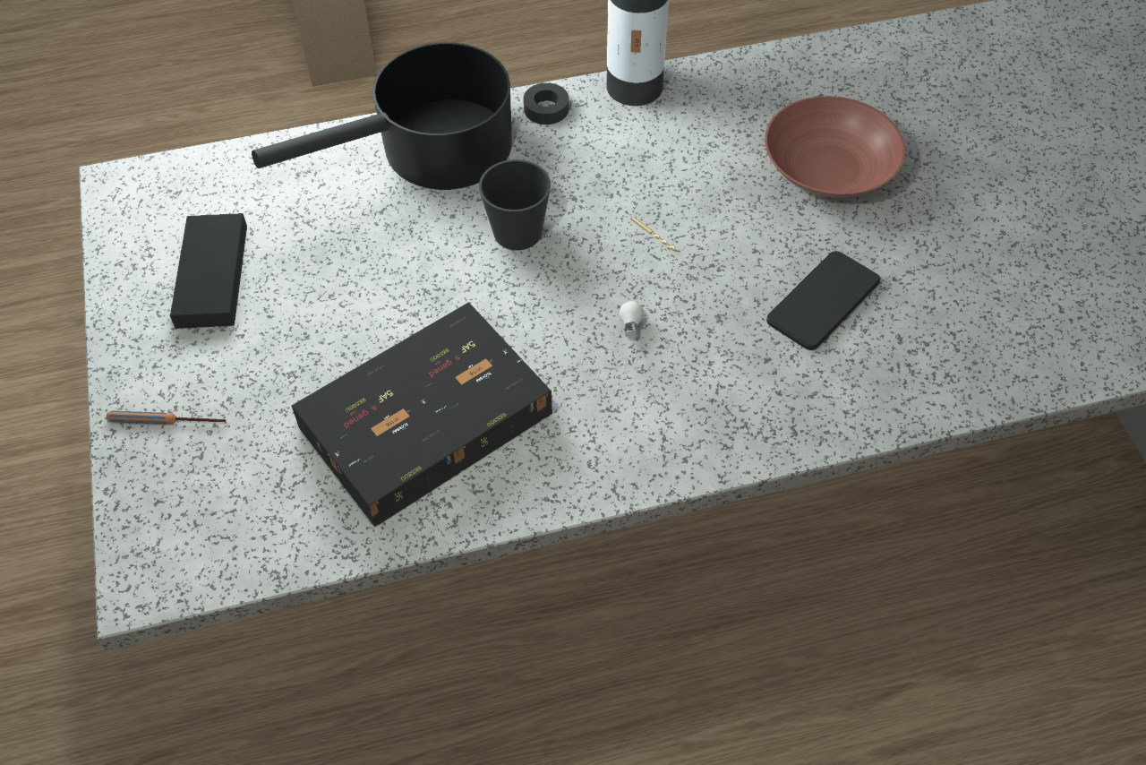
The box at [209, 271] sits 1.4 m from the camera.
The z-distance from the camera to the bulb at [631, 317] is 1.4 m.
From where the picture was taken, the phone at [823, 300] is about 1.4 m away.
The z-distance from the camera to the point at [397, 119] is 1.6 m.
